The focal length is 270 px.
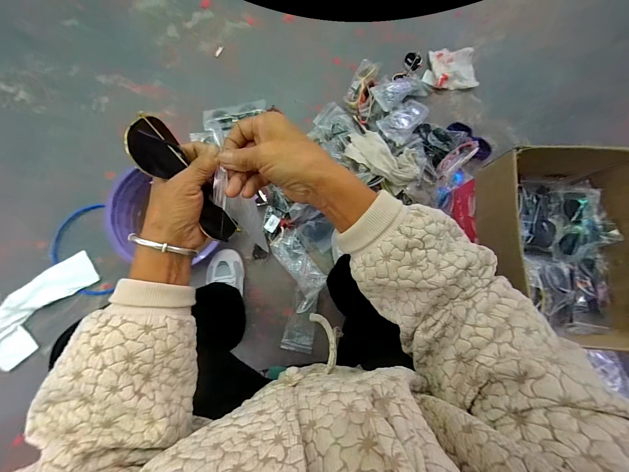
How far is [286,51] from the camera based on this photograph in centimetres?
82.3

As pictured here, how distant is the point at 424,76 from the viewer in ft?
2.791

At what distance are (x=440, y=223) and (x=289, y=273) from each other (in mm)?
530

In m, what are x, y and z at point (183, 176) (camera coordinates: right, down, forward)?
(-0.119, -0.054, 0.242)

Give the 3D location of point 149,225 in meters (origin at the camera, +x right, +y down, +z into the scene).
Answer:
(-0.150, -0.009, 0.242)

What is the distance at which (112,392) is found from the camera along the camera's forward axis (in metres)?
0.209

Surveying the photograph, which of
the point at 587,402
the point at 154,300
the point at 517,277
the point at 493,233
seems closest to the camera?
the point at 587,402

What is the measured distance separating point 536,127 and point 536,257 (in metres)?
0.707

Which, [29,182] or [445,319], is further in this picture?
[29,182]

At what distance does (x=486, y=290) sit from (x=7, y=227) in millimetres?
1258

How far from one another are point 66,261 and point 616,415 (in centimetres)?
106.4

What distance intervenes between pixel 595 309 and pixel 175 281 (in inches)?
32.85

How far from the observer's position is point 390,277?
0.754 ft

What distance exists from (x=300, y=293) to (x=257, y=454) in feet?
1.807

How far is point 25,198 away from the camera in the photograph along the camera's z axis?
2.792ft

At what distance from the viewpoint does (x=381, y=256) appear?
227 millimetres

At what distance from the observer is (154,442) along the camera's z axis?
0.220m

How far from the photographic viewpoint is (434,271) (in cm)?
21.7

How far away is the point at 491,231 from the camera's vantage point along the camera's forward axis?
0.585 meters

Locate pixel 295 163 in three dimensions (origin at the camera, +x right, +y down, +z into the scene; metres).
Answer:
(-0.016, -0.061, 0.225)

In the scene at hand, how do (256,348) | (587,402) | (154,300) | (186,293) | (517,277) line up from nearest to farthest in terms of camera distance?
(587,402)
(154,300)
(186,293)
(517,277)
(256,348)

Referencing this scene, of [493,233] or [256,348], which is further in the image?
[256,348]
